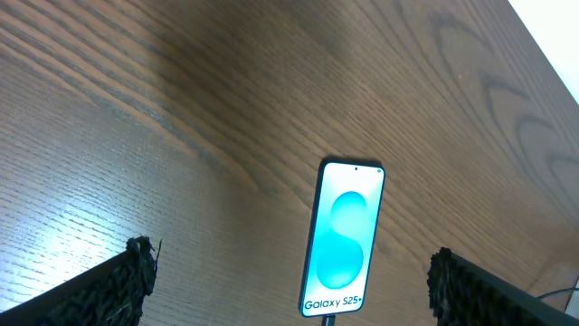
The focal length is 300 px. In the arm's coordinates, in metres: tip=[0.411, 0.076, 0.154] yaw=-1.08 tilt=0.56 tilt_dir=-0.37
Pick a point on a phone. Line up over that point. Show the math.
Phone: pixel (350, 177)
Where the gripper would land: (204, 186)
Error right in the picture: about 0.137 m
Error up in the picture: about 0.000 m
Picture right, in the arm's axes = (cos(yaw), sin(yaw)) = (cos(-1.08), sin(-1.08)) = (0.471, -0.882)
Picture up, in the arm's axes = (-sin(yaw), cos(yaw)) = (0.882, 0.471)
Move = error right * picture right + error up * picture up = 0.137 * (0.471, -0.882) + 0.000 * (0.882, 0.471) = (0.065, -0.121) m
Goal = tip + move = (0.411, 0.076) + (0.065, -0.121) = (0.476, -0.045) m
Length of the move = sqrt(0.065^2 + (-0.121)^2) = 0.137 m
Lined up already (within 0.02 m)? 0.137 >= 0.02, so no
